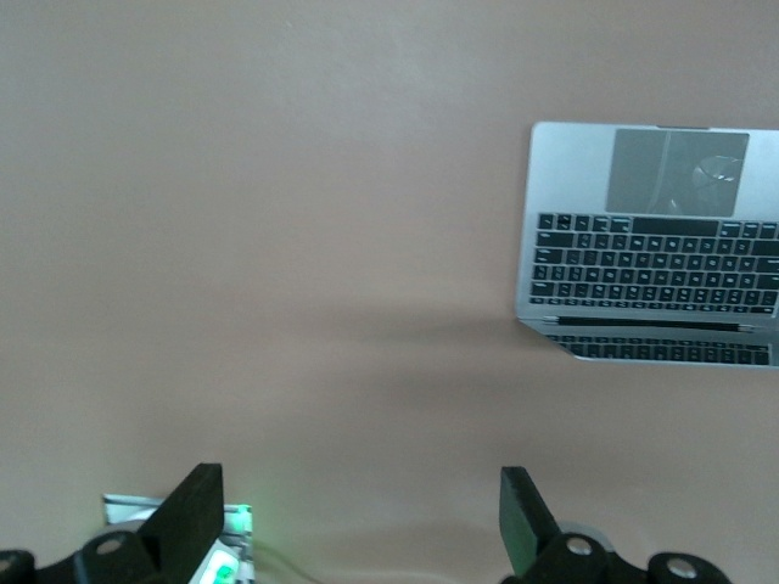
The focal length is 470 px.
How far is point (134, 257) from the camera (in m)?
0.531
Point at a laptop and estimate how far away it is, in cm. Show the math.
Location: (650, 252)
Edges: (645, 361), (655, 127)
Apparent size = sqrt((655 - 645)^2 + (361 - 127)^2) = 234 px
Actual size ≈ 24.4 cm
Depth = focal length * actual size / apparent size = 470 * 24.4 / 234 = 49.0 cm
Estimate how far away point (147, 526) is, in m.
0.121
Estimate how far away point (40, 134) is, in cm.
50.0
